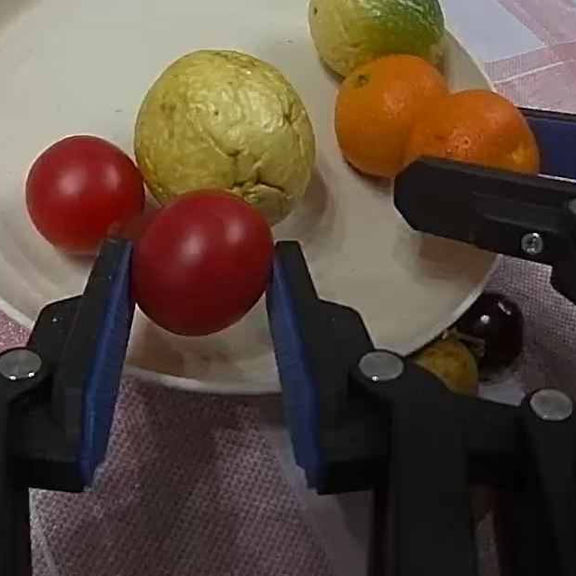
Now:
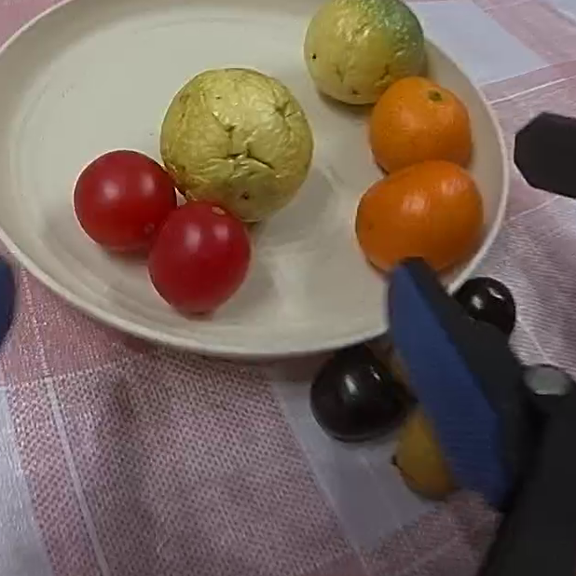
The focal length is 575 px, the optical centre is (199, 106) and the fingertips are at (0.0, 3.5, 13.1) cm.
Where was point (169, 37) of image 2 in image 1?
out of view
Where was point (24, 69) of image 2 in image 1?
out of view
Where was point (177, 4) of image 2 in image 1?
out of view
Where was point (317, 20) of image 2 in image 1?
out of view
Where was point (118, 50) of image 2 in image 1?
[84, 13]
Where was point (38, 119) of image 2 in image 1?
out of view
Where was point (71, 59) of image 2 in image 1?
[30, 20]
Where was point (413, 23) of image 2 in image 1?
out of view
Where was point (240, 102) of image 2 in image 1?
[235, 98]
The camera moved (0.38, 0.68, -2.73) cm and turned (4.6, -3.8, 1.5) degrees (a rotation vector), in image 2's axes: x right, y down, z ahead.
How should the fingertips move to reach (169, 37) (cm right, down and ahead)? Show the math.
In image 1: out of view, so can't triangulate
Depth by eye ≈ 26.6 cm
Right of the camera = (x - centre x) × depth / focal length = (169 - 199) × 26.6 / 575 = -1.4 cm
Down from the camera = (y - centre y) × depth / focal length = (37 - 106) × 26.6 / 575 = -3.2 cm
Offset = (right, down, depth) - fingertips = (-1.4, -3.2, 26.6) - (0.0, 3.5, 13.1) = (-1.4, -6.7, 13.5) cm
Between the fingers? no
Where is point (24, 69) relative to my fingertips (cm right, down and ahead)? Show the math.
In image 1: out of view, so can't triangulate
Depth by eye ≈ 22.5 cm
Right of the camera ≈ -7.1 cm
Down from the camera ≈ -1.5 cm
Offset = (right, down, depth) - fingertips = (-7.1, -1.5, 22.5) - (0.0, 3.5, 13.1) = (-7.1, -5.0, 9.4) cm
Between the fingers? no
